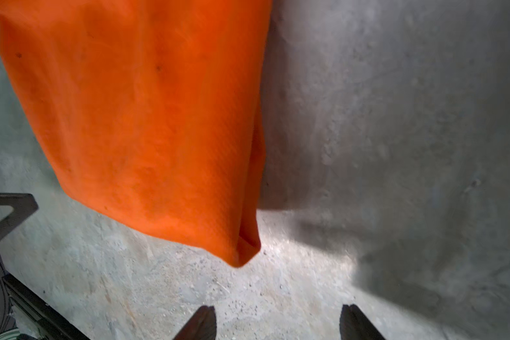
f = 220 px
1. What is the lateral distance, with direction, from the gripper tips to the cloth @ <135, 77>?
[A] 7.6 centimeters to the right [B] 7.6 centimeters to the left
[B]
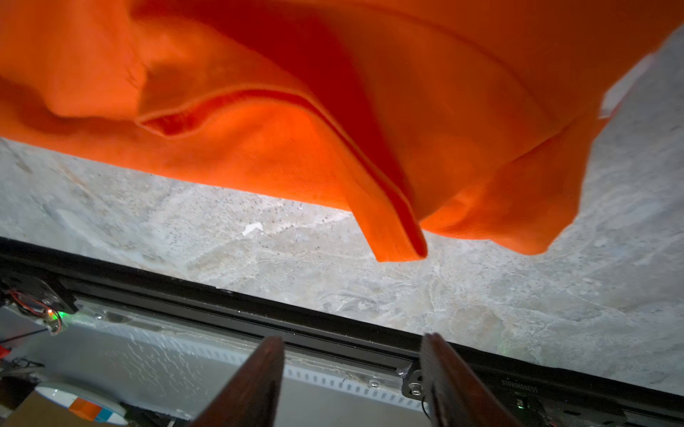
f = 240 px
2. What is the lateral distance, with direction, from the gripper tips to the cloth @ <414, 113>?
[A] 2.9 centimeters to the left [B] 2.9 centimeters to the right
[B]
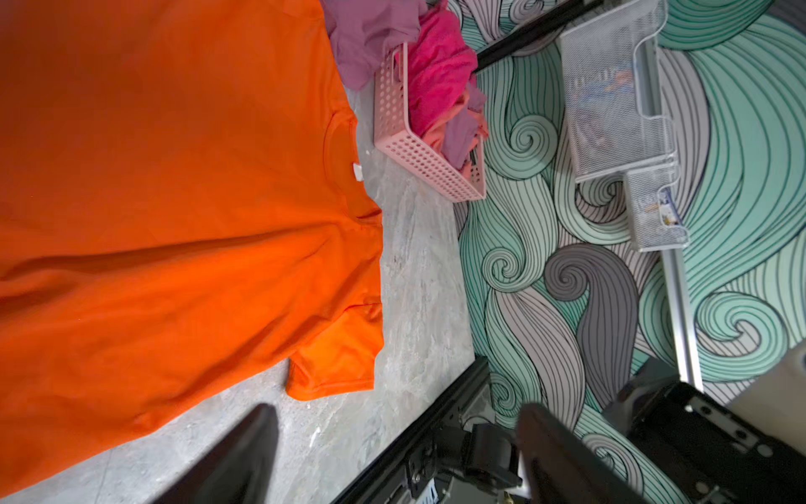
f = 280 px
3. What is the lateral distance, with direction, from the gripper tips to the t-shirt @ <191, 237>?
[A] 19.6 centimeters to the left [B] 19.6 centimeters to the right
[A]
